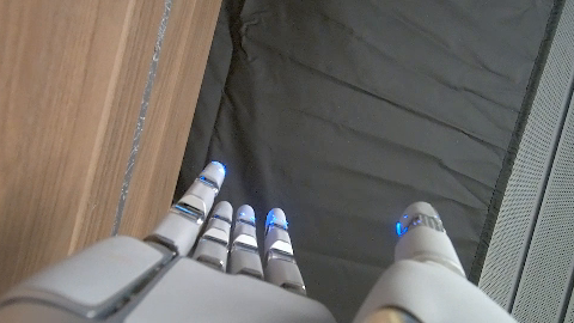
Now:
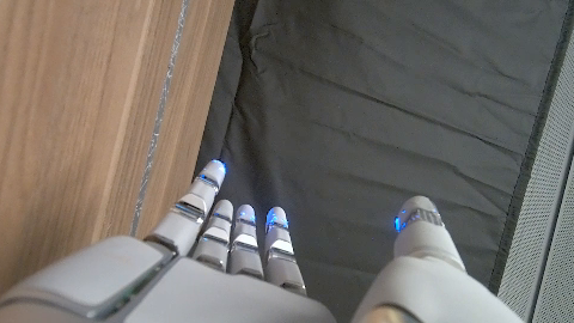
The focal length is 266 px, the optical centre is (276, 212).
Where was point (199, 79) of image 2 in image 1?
[187, 65]
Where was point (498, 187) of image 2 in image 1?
[481, 180]
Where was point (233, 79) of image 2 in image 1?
[223, 67]
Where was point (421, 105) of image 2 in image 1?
[409, 98]
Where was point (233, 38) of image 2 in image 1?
[224, 25]
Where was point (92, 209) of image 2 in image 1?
[76, 189]
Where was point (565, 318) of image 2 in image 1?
[542, 309]
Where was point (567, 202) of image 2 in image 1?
[548, 196]
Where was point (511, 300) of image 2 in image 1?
[492, 291]
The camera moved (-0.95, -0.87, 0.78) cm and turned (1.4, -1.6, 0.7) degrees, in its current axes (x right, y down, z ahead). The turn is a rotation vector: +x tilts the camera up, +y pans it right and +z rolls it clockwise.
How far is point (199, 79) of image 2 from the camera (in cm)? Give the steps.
Match in image 1: (187, 65)
Lens distortion: small, but non-square pixels can throw off triangulation
Estimated depth ≈ 44.9 cm
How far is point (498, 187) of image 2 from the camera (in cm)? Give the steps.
Match in image 1: (481, 180)
Lens distortion: small
Corrected for the turn = (481, 180) rotated by (-1.4, 1.6, -0.7) degrees = (492, 183)
Disparity in x = 492 - 498 = -6 px, too small to triangulate
Estimated depth ≈ 68.5 cm
